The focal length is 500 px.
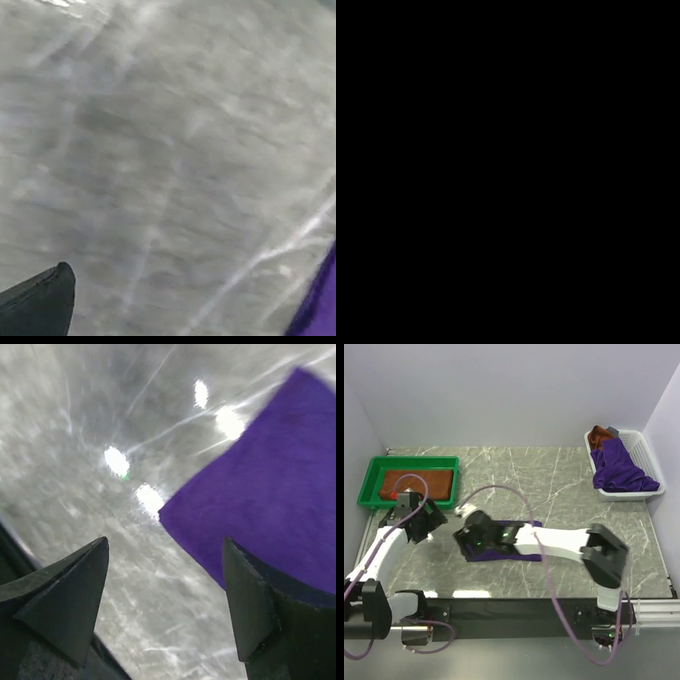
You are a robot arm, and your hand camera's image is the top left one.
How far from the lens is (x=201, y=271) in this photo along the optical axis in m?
0.23

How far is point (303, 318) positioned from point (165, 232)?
0.310 feet

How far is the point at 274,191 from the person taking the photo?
0.766 ft

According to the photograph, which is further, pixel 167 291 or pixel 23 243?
pixel 167 291

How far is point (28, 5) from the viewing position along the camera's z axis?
19.0 cm

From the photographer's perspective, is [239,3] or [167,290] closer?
[239,3]

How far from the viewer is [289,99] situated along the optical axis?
0.732 ft

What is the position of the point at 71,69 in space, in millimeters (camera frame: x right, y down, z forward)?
(-35, -36, 199)

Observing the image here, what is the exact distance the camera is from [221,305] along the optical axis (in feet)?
0.80

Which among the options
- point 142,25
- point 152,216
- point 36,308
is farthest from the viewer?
point 152,216

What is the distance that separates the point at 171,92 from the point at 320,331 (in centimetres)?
15.3

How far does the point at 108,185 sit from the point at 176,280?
0.186 feet

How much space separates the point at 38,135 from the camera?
0.20 metres

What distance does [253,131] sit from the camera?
22.3 centimetres

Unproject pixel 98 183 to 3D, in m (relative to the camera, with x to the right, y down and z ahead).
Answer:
(-0.028, 0.007, 0.212)

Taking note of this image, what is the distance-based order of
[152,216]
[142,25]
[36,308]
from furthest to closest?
[152,216] → [142,25] → [36,308]

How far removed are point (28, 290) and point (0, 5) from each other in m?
0.11

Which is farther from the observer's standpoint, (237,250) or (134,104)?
(237,250)

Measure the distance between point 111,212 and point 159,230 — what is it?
0.02 m

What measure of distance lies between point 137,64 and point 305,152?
87 millimetres

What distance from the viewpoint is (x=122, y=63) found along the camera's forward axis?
202 mm

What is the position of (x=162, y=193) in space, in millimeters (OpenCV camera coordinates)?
(-2, 11, 220)

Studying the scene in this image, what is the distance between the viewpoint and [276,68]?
21.8cm
